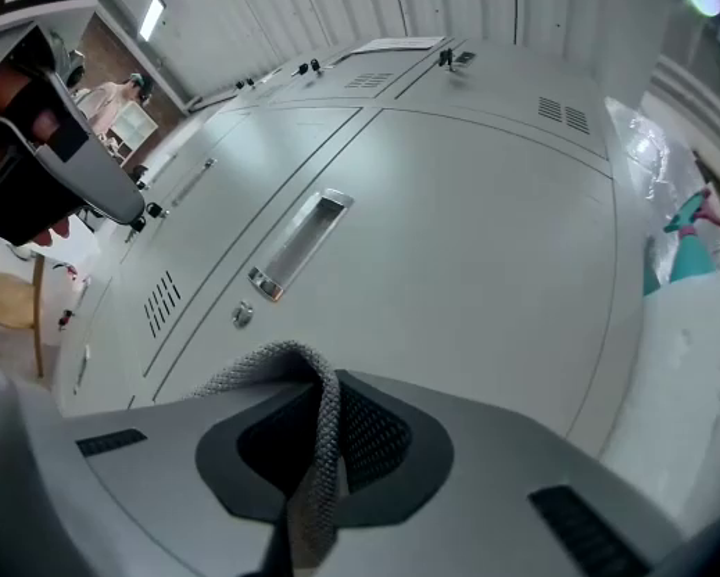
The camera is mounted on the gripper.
Estimate the camera's range to the spot at (455, 389).
(A) 6.0 cm
(B) 10.9 cm
(C) 3.3 cm
B

The spot at (371, 186) is how far from the camera?
(A) 69.3 cm
(B) 34.1 cm
(C) 16.7 cm
(D) 8.2 cm
C

How far from the spot at (347, 355) is the spot at (379, 205)?
(A) 11.4 cm
(B) 19.0 cm
A

What is the distance between the spot at (455, 389) and the spot at (475, 380), measured point to point in cm?
1.2 cm.

I'd like the distance from the camera to the spot at (293, 291).
(A) 9.1 cm
(B) 15.0 cm
B

